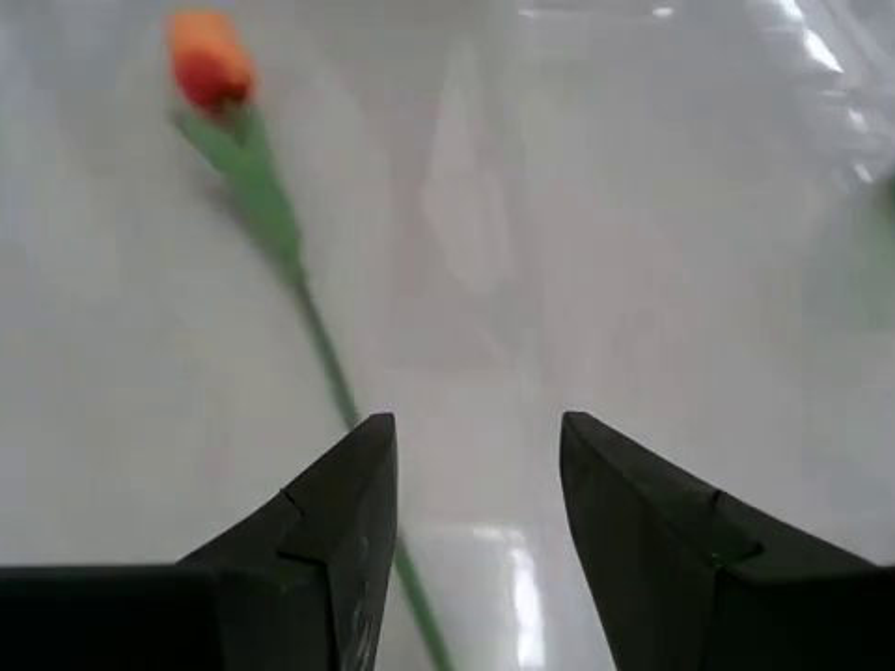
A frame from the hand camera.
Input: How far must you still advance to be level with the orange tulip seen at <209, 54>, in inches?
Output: The approach-axis offset between the TCP and the orange tulip seen at <209, 54> is 7.4 in.
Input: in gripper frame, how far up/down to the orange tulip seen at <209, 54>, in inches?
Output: The up/down offset of the orange tulip seen at <209, 54> from the tool axis, in the tool frame, is 3.1 in up.
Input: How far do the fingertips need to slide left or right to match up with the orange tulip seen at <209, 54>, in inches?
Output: The lateral shift required before the jaws line up with the orange tulip seen at <209, 54> is 4.1 in to the left.
